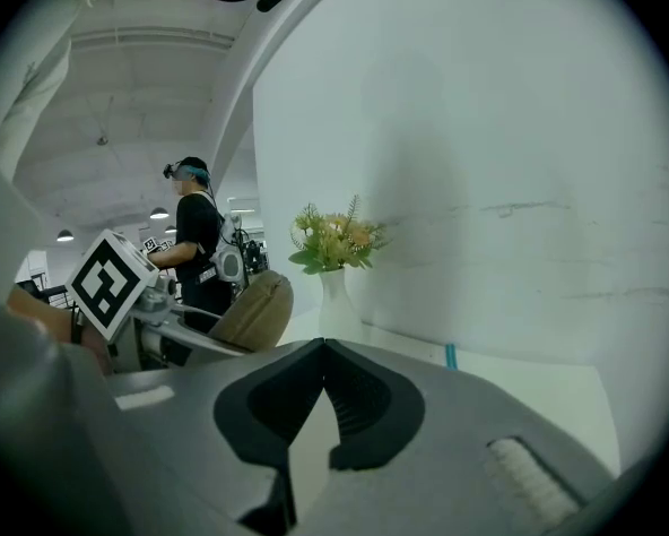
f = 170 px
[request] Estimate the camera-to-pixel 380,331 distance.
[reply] about 0.431 meters
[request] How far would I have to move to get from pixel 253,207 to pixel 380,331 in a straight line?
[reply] about 4.280 meters
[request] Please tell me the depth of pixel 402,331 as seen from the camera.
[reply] about 0.397 meters
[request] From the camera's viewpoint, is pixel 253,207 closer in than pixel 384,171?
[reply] no
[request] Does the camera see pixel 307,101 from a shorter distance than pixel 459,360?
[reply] no
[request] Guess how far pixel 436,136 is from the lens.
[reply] about 0.249 meters
